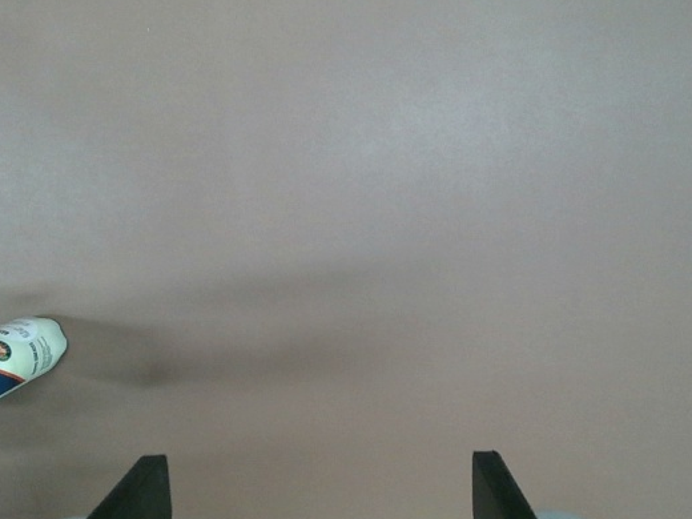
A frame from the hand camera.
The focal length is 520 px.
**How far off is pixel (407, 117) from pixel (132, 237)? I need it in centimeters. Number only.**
36.9

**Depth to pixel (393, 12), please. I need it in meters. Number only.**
0.598

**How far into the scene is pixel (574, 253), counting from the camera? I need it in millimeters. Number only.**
626

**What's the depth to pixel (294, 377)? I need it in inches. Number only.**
26.1

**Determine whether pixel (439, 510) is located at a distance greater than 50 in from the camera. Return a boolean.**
false

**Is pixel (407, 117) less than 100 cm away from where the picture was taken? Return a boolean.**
true

